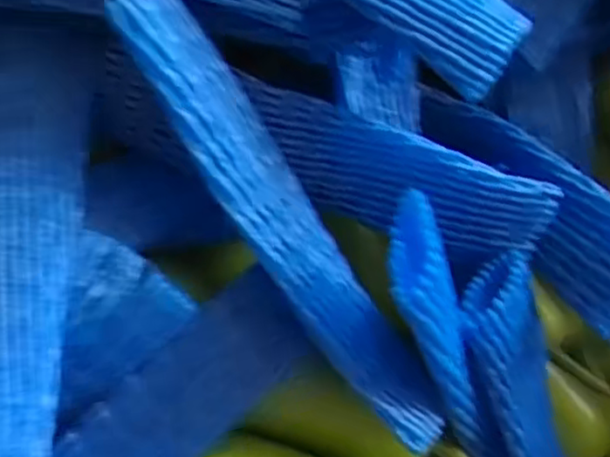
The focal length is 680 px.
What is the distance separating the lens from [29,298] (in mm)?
271

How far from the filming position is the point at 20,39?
0.33m

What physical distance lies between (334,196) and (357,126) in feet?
0.12

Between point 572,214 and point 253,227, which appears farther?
point 572,214

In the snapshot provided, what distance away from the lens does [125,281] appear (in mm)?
288

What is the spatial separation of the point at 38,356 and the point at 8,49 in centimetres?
15.4

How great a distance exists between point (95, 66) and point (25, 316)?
0.436 ft

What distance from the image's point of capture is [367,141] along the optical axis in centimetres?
34.5

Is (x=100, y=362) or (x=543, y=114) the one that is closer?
(x=100, y=362)

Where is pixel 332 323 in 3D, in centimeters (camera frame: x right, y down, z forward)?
(1.3, 4.4, 31.3)

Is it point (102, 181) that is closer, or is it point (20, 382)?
point (20, 382)

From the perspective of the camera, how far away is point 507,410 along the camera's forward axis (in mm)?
354

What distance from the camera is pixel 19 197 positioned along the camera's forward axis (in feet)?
0.96

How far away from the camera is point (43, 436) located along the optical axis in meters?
0.25

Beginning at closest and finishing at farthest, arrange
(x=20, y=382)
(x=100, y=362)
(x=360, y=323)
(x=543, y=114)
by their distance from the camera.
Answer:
1. (x=20, y=382)
2. (x=100, y=362)
3. (x=360, y=323)
4. (x=543, y=114)

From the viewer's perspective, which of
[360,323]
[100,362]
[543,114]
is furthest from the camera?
[543,114]

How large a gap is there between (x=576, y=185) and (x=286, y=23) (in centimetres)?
17.0

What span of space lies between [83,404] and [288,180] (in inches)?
5.46

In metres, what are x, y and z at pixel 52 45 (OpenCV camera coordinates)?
(-0.123, -0.089, 0.329)

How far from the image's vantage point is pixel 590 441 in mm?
487

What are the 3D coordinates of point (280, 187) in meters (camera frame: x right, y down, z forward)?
(-0.012, -0.019, 0.324)

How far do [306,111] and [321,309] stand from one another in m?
0.10

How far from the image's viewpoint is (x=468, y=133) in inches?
15.31
